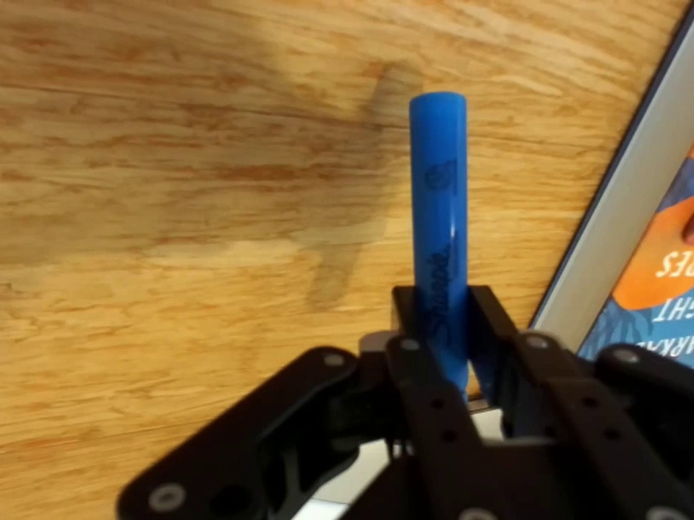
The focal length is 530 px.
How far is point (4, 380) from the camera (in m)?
0.18
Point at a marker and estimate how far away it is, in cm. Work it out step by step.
Pixel: (439, 196)
Opposite edges: (413, 247), (467, 246)
Span in the image = sqrt((467 - 413)^2 + (247 - 246)^2) = 54 px
Actual span: about 1.6 cm
Distance from the camera = focal length * actual span / span in the image = 530 * 1.6 / 54 = 15.7 cm
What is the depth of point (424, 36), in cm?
17.8
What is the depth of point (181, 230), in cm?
17.8
